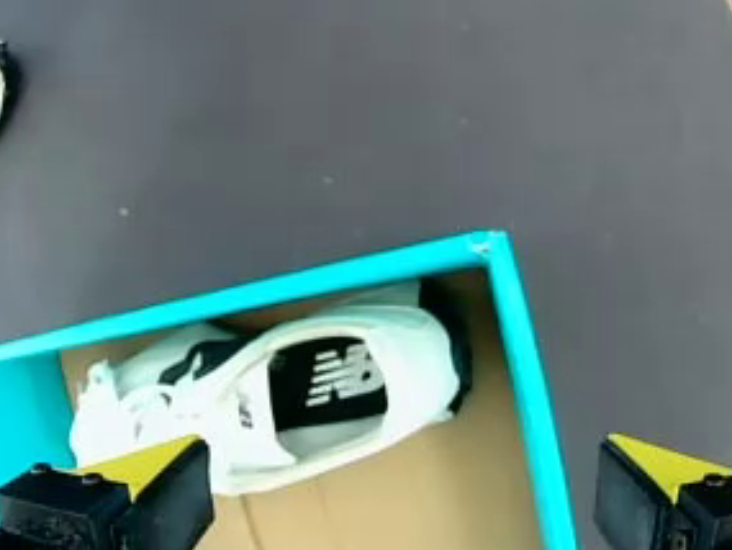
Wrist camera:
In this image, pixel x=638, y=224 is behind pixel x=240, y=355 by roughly 0.050 metres.
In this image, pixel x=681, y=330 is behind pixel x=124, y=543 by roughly 0.248 metres.
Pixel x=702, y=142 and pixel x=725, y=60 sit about 0.071 metres from each other.
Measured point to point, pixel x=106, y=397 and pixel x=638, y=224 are 0.365 metres apart.
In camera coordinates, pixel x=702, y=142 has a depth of 0.317 metres.
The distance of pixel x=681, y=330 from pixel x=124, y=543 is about 0.354 metres.
